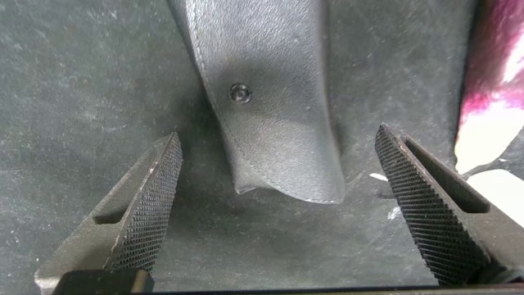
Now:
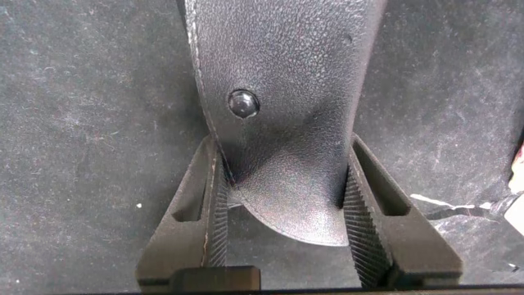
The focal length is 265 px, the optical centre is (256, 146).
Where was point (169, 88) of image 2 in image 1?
[164, 88]
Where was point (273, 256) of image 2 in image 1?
[257, 232]
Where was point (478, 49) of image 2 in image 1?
[403, 52]
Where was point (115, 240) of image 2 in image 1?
hidden
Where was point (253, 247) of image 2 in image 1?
[239, 223]
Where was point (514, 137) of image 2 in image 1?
[452, 124]
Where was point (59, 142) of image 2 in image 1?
[80, 132]
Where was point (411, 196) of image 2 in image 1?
[372, 175]
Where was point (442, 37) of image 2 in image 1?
[373, 44]
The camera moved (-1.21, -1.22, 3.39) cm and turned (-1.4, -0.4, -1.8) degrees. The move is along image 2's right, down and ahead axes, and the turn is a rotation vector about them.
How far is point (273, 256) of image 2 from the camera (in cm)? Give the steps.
Same point in image 1: (257, 232)
Lens distortion: small
With the camera's turn undone = (257, 232) rotated by (1.4, 0.4, 1.8) degrees = (256, 225)
Shift in y = 225 - 256 = -31 px
Pixels from centre = 225 - 146 = 79 px
Depth = (focal length * move down - pixels from centre * move ahead) / shift = (265 * (-1.22) - 79 * 3.39) / (-31) = (-323.3 - 267.81) / (-31) = -591.11 / (-31) = 19.1 cm
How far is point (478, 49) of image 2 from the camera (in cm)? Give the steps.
Same point in image 1: (403, 52)
Lens distortion: small
With the camera's turn undone = (403, 52) rotated by (1.4, 0.4, 1.8) degrees = (410, 49)
Shift in x = 410 - 478 = -68 px
Pixels from centre = 410 - 256 = 154 px
Depth = (focal length * move right - pixels from centre * move ahead) / shift = (265 * (-1.21) - 154 * 3.39) / (-68) = (-320.65 - 522.06) / (-68) = -842.71 / (-68) = 12.4 cm
